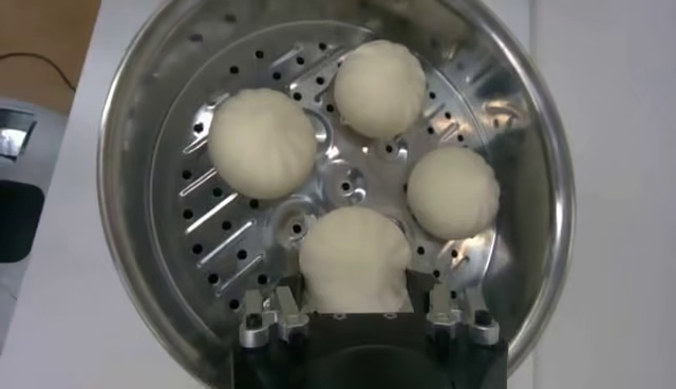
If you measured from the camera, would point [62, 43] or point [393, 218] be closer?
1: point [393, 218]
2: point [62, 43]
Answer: 1
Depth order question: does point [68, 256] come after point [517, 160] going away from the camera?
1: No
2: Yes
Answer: 2
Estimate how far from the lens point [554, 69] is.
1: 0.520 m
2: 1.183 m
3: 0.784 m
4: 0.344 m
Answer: 1
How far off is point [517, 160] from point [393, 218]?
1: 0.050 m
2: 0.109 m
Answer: 2
